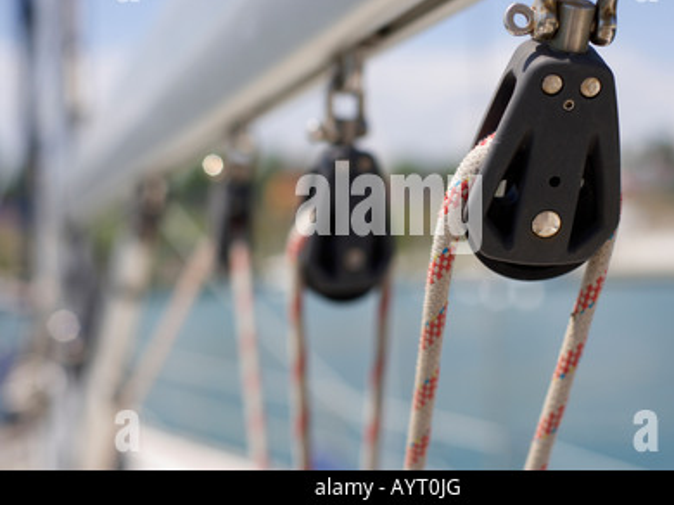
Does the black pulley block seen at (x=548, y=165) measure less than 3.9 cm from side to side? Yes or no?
no

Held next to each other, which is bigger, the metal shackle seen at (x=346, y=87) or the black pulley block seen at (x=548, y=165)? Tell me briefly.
The black pulley block comes out bigger.

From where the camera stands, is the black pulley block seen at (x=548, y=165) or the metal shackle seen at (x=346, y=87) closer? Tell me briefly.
Should be the black pulley block.

